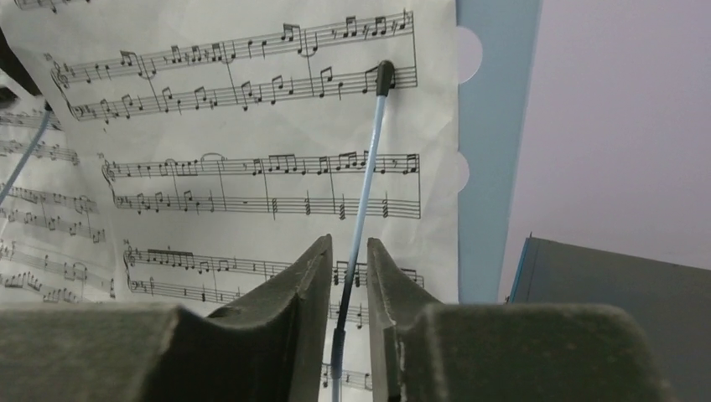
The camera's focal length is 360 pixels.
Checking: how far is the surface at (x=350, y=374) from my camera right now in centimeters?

17.9 cm

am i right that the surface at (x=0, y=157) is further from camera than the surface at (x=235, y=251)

yes

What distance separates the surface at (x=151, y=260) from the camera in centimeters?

21.2 cm

